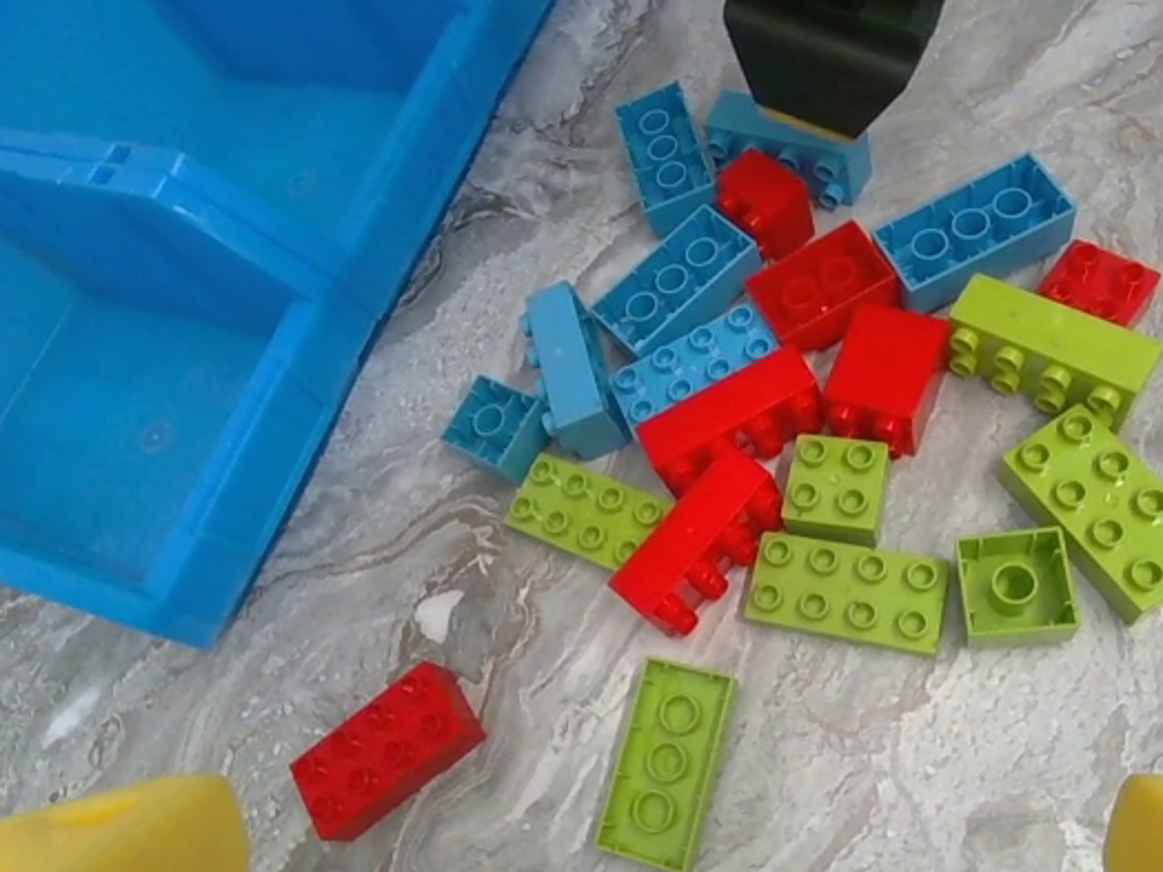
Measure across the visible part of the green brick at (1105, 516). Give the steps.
Actual size ≈ 3.4 cm
Edge pixels: (1070, 549), (1152, 474)
Size in pixels = √((1152 − 1070)² + (549 − 474)²) = 111 px
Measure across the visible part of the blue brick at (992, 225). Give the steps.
Actual size ≈ 6.1 cm
Edge pixels: (900, 272), (1061, 192)
Size in pixels = √((1061 − 900)² + (272 − 192)²) = 180 px
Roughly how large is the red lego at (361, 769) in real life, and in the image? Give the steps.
Actual size ≈ 6.5 cm
Edge pixels: (308, 810), (460, 695)
Size in pixels = √((460 − 308)² + (810 − 695)²) = 191 px
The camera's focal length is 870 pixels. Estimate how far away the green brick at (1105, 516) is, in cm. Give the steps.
Depth = focal length × actual size / size in pixels = 870 × 3.4 / 111 = 26.6 cm
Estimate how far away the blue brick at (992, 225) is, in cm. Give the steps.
Depth = focal length × actual size / size in pixels = 870 × 6.1 / 180 = 29.5 cm
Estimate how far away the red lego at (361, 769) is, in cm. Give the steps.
Depth = focal length × actual size / size in pixels = 870 × 6.5 / 191 = 29.6 cm
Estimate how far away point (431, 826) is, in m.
0.311
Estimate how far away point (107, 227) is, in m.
0.357
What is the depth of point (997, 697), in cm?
27.3
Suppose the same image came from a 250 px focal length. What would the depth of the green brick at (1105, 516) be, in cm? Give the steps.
Depth = focal length × actual size / size in pixels = 250 × 3.4 / 111 = 7.7 cm
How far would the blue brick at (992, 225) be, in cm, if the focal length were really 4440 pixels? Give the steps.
Depth = focal length × actual size / size in pixels = 4440 × 6.1 / 180 = 150.5 cm
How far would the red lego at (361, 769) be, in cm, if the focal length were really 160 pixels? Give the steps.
Depth = focal length × actual size / size in pixels = 160 × 6.5 / 191 = 5.4 cm
